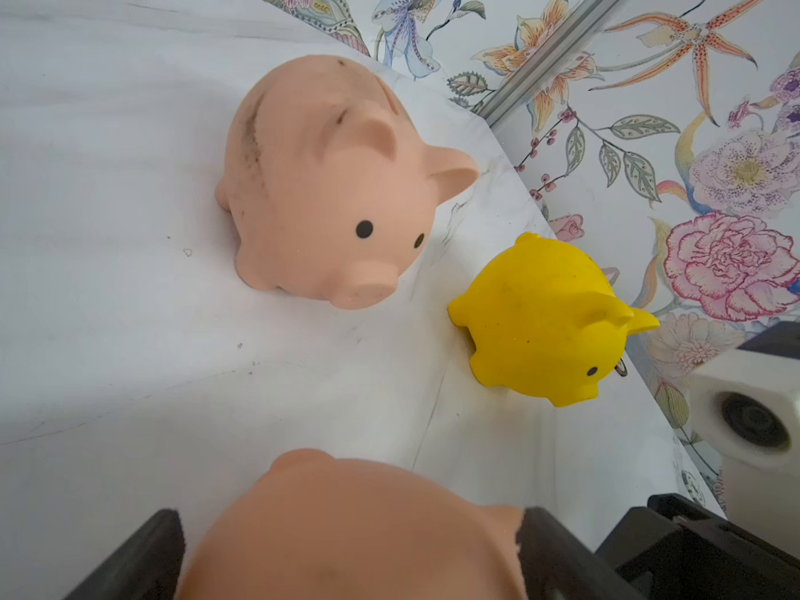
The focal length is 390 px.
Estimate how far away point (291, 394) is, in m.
0.192
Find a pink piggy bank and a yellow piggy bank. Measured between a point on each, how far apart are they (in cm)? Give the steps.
Pink piggy bank: at (332, 189), depth ≈ 15.2 cm
Yellow piggy bank: at (542, 313), depth ≈ 25.3 cm
Offset across the image ≈ 14.0 cm
Depth offset = 25.3 - 15.2 = 10.1 cm
Straight-line distance = √(offset across the image² + depth offset²) = √(14.0² + 10.1²) = 17.3 cm
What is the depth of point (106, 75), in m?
0.211
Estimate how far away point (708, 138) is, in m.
0.549
